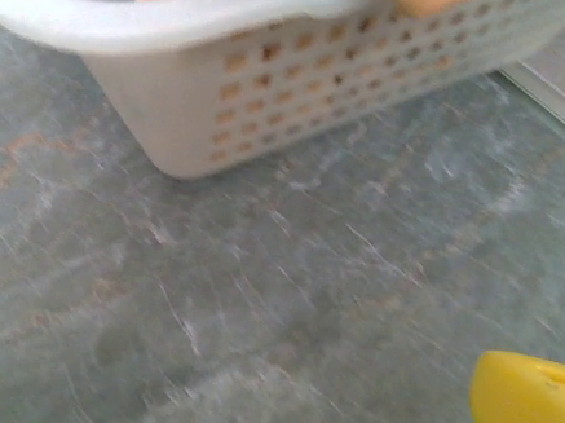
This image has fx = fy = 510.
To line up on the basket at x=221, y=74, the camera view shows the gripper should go up.
